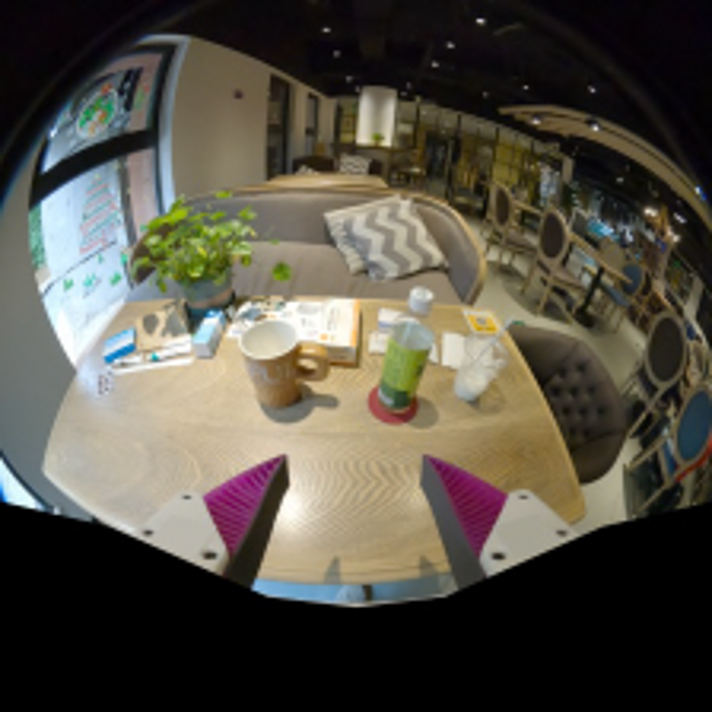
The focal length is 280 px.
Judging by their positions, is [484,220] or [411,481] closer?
[411,481]

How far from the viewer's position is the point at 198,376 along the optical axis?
0.485 m

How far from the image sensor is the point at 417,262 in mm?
1258

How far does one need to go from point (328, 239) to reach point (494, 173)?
18.403ft

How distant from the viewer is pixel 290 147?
3431 mm

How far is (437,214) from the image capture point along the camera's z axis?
1301 mm

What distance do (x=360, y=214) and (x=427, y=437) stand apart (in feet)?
3.856

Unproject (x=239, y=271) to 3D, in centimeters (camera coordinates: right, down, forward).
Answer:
(-57.1, -40.1, 122.1)

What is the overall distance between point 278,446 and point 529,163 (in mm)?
7146

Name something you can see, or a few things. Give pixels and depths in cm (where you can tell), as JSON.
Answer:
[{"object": "green-labelled water bottle", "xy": [405, 351]}, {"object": "brown mug", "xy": [274, 360], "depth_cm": 37.0}, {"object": "zigzag cushion", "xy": [383, 233], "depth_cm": 122.0}, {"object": "red coaster", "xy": [395, 417], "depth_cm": 46.5}, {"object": "potted plant", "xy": [198, 246], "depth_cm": 47.0}, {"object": "pale cup", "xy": [478, 367], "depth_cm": 43.8}]

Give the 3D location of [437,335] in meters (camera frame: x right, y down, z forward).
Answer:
(0.188, -0.045, 0.639)

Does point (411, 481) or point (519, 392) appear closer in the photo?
point (411, 481)

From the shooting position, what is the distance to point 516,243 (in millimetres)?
2425

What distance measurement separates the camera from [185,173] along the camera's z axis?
4.421ft

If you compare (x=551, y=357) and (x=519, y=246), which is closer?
(x=551, y=357)

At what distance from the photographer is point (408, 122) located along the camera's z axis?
4.107m

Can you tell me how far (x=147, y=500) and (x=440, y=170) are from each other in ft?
21.408

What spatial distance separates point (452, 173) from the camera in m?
4.802
